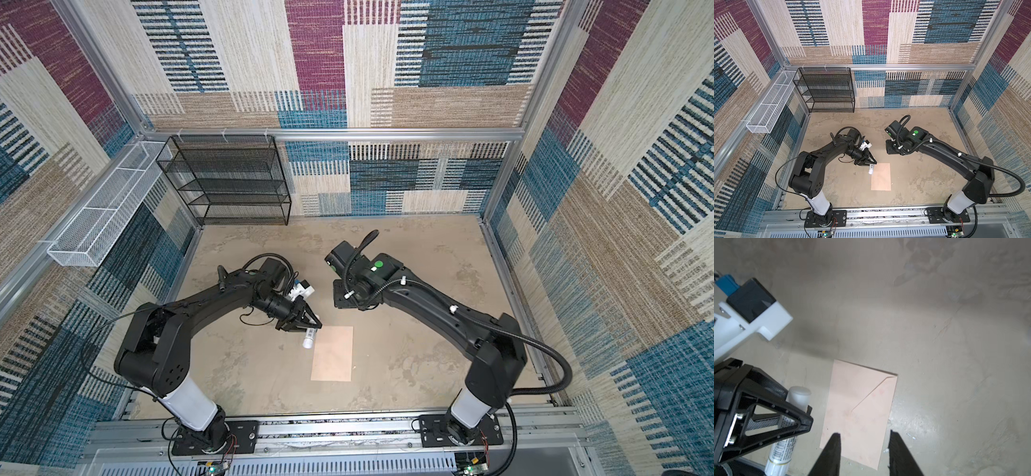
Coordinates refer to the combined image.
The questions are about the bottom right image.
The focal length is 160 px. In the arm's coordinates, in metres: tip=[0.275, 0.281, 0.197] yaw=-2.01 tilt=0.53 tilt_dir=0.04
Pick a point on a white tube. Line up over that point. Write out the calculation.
White tube: pixel (783, 450)
Spot straight below the gripper: (891, 385)
Gap right in the image ~ -0.105 m
Gap up in the image ~ -0.049 m
Image right, in the arm's axes = (cos(yaw), sin(yaw)) = (cos(-2.01), sin(-2.01)) = (-0.425, -0.905)
Image up, in the arm's axes = (-sin(yaw), cos(yaw)) = (0.905, -0.425)
Move = gap right * image right + gap up * image up = -0.105 * (-0.425, -0.905) + (-0.049) * (0.905, -0.425) = (0.000, 0.116) m
New position = tip + move = (0.275, 0.281) + (0.000, 0.116) = (0.275, 0.397) m
Length of the move = sqrt(0.000**2 + 0.116**2) = 0.116 m
Already lined up (within 0.02 m)? 0.116 >= 0.02, so no
